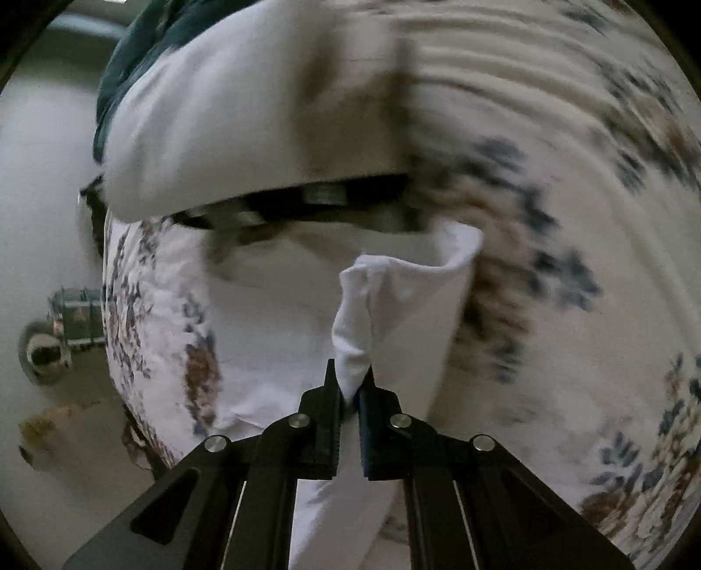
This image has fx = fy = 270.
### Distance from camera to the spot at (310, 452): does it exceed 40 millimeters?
Yes.

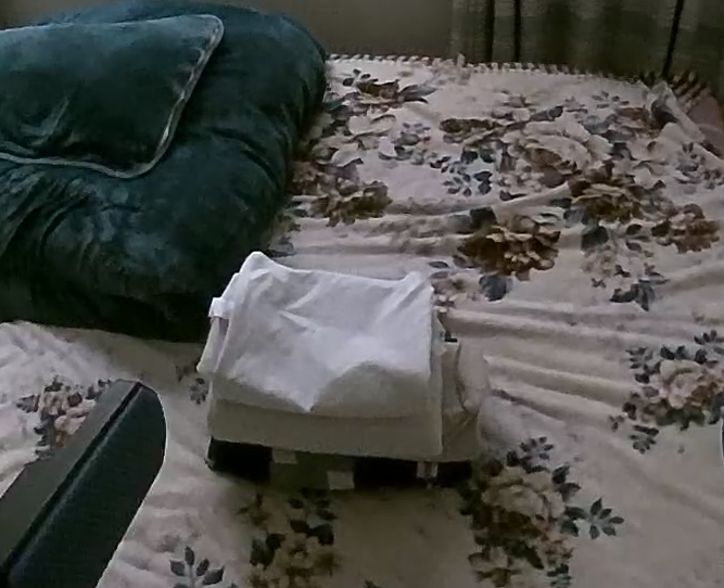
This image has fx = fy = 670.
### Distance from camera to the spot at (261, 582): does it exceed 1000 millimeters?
No.

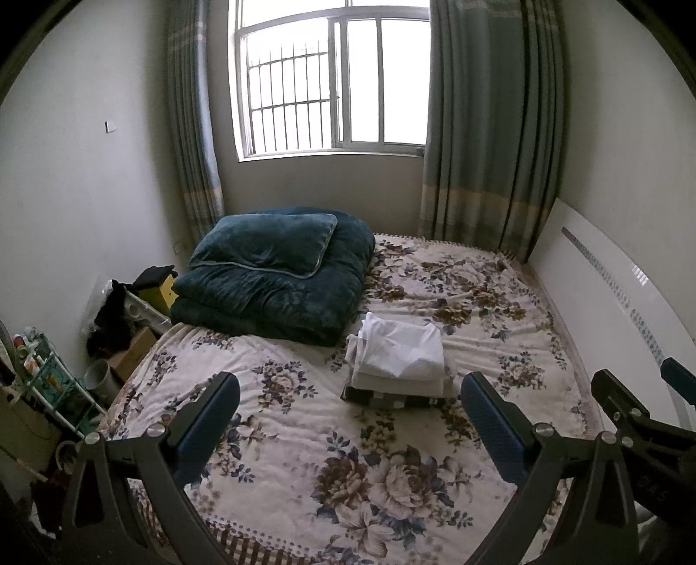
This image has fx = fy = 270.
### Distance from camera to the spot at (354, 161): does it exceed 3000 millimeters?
No.

